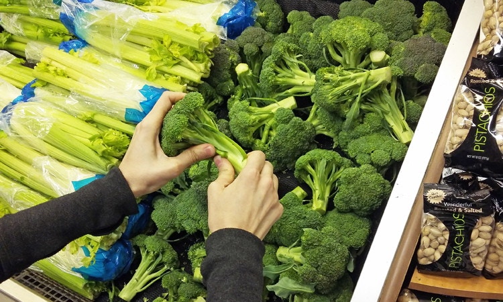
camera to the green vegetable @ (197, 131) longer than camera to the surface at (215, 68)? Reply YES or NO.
NO
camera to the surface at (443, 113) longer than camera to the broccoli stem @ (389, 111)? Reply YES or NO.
NO
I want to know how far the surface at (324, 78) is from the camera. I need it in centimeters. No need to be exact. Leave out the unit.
145
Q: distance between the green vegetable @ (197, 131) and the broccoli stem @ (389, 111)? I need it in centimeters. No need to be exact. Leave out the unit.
44
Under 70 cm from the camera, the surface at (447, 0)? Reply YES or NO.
NO
